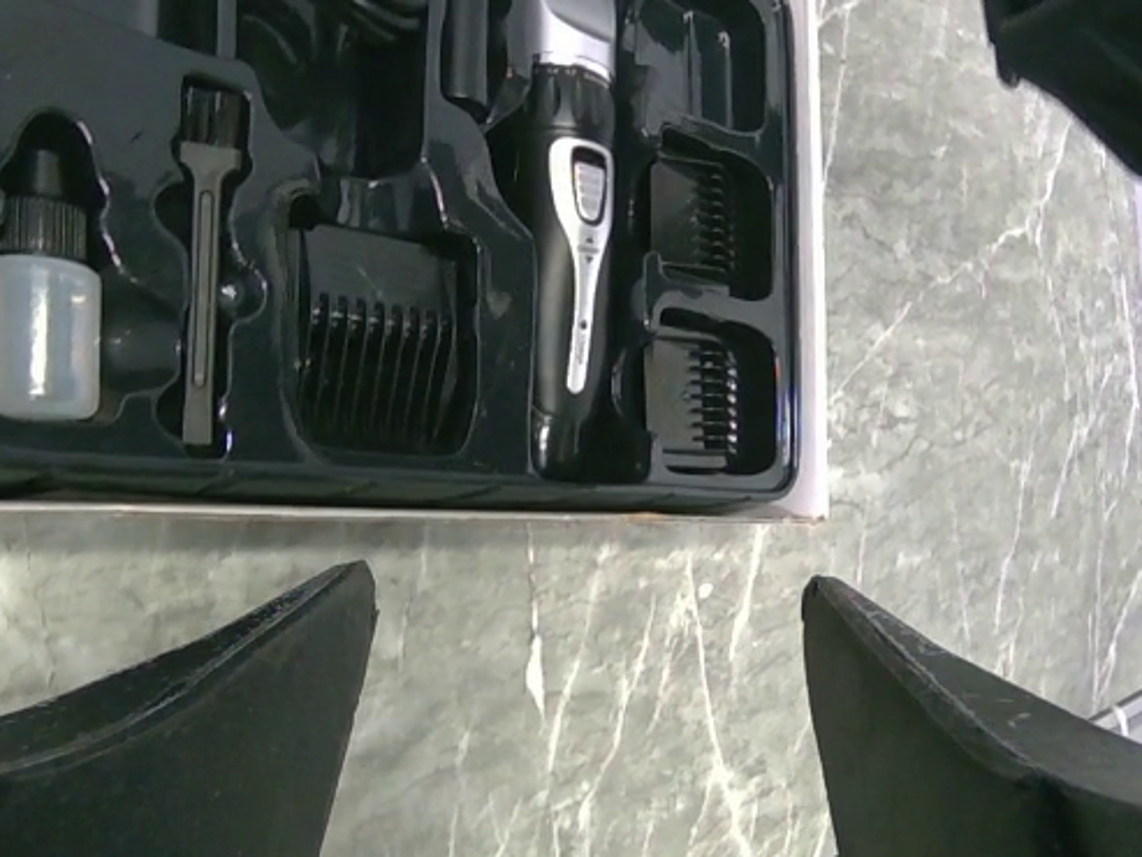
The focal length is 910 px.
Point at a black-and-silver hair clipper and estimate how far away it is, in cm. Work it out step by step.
Position in the image: (566, 174)
Opposite edges: (521, 198), (612, 200)
Size in the image = sqrt((612 - 521)**2 + (200 - 198)**2) = 91 px
Real size ~ 2.9 cm
Distance = focal length * real size / size in the image = 910 * 2.9 / 91 = 29.0 cm
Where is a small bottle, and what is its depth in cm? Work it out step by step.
Position in the image: (40, 290)
Opposite edges: (40, 149), (40, 420)
Size in the image = 420 - 149 = 271 px
Real size ~ 5.4 cm
Distance = focal length * real size / size in the image = 910 * 5.4 / 271 = 18.1 cm
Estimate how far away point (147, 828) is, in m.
0.08
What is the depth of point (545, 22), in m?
0.27
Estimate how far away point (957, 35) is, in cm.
53.0
